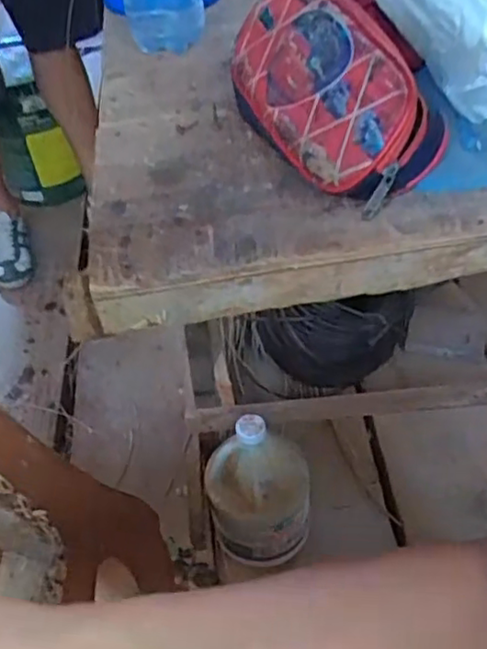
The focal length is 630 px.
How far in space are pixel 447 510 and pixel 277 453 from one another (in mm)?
387

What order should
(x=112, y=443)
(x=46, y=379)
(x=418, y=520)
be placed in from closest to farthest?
(x=418, y=520), (x=112, y=443), (x=46, y=379)

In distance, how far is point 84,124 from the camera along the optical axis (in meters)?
1.510

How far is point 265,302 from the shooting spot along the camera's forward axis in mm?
475

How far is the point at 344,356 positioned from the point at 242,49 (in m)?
0.694

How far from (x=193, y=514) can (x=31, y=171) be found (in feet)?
3.705

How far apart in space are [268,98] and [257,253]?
0.135 meters

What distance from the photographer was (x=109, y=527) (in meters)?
0.415

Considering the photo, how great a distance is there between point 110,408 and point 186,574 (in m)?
0.738

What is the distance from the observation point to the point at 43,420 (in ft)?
4.067

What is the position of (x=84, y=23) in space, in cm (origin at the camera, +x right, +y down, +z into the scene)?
(-27.2, -51.0, 117.6)

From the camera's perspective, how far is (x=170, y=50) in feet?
2.181

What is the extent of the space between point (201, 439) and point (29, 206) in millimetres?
1071

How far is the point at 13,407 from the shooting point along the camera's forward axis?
1.257m

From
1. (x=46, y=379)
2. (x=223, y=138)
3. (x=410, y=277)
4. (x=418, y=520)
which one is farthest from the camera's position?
(x=46, y=379)

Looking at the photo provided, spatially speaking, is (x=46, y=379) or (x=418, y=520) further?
(x=46, y=379)

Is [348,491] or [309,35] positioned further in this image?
[348,491]

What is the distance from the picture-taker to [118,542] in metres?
0.419

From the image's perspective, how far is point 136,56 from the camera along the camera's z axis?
0.676m

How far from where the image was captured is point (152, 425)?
1.156 meters

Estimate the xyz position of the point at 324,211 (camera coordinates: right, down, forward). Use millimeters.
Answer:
(60, -81, 482)

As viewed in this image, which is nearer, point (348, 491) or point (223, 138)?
point (223, 138)

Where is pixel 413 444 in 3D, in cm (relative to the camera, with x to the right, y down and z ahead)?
(31.4, 22.3, 113.7)
